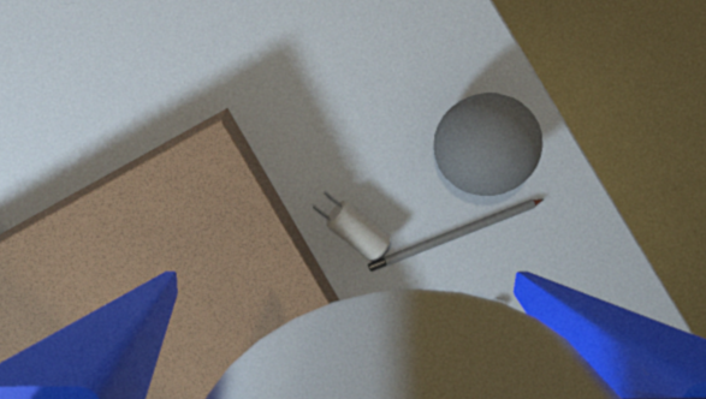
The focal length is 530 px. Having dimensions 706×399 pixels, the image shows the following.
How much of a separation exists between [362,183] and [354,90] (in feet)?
0.22

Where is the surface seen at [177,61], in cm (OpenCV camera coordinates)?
(-11.6, -9.1, 34.2)

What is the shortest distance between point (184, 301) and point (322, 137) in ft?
0.47

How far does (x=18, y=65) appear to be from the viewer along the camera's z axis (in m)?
0.33

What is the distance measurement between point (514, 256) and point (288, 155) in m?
0.19

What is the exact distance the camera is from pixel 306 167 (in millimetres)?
377

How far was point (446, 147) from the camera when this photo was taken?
33.9 centimetres

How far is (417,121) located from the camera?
379 millimetres

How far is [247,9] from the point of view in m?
0.34

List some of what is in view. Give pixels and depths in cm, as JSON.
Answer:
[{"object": "charger", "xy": [356, 228], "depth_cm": 37.2}, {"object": "ball", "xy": [487, 144], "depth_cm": 32.4}, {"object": "box", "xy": [128, 242], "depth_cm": 32.2}, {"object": "pen", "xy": [454, 234], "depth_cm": 40.3}]

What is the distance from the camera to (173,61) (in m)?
0.34

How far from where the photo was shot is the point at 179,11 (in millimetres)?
333

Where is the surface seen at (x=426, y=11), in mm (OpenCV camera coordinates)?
(48, -124, 357)

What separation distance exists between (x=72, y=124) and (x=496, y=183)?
0.28m

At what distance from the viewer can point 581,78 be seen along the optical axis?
125.7 cm
